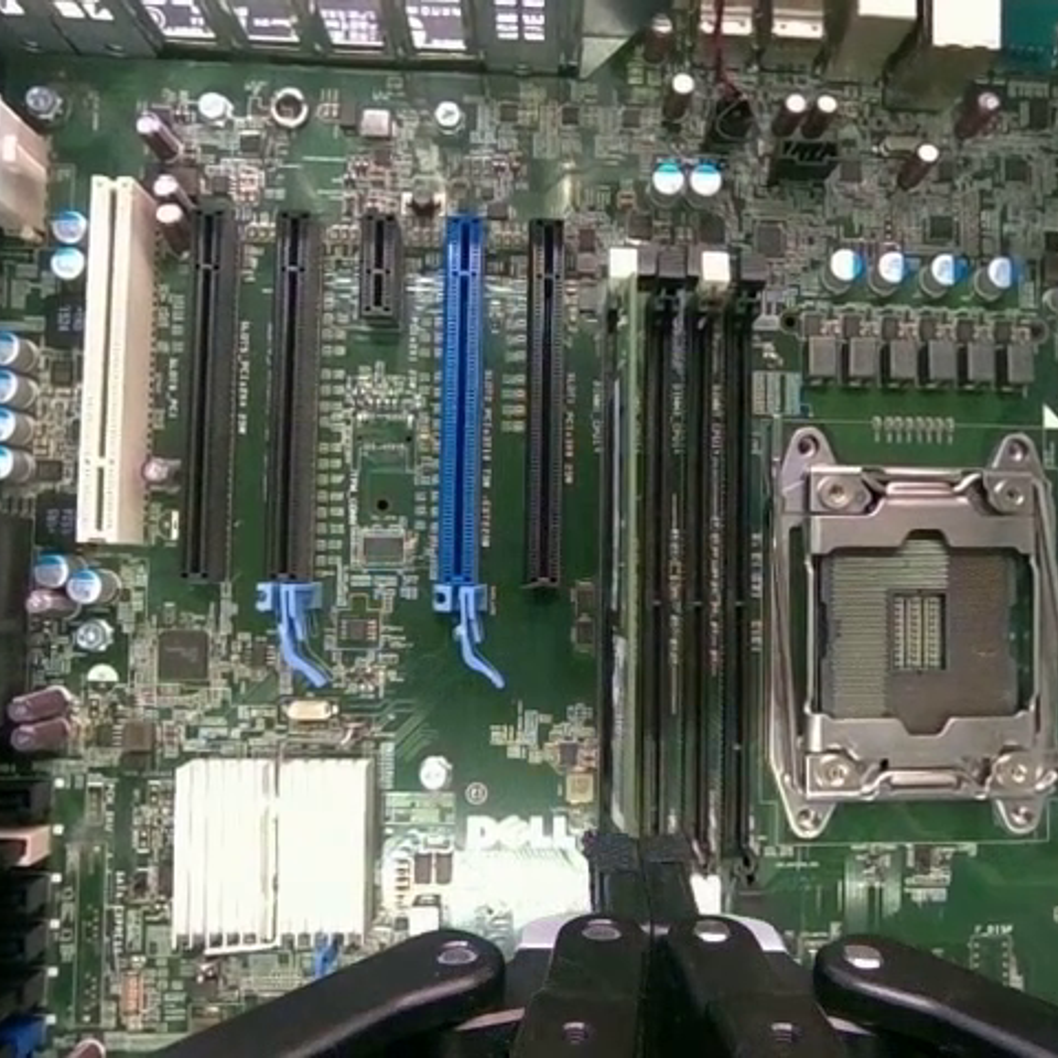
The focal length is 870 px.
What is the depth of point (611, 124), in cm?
22.5
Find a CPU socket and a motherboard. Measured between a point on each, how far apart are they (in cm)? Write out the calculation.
CPU socket: at (922, 677), depth ≈ 22.0 cm
Motherboard: at (708, 446), depth ≈ 22.0 cm
Difference across the image ≈ 8.0 cm
Depth difference = 22.0 − 22.0 = 0.0 cm
Distance = √(difference across the image² + depth difference²) = √(8.0² + 0.0²) = 8.0 cm
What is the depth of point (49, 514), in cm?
20.6
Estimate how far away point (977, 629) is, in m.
0.221
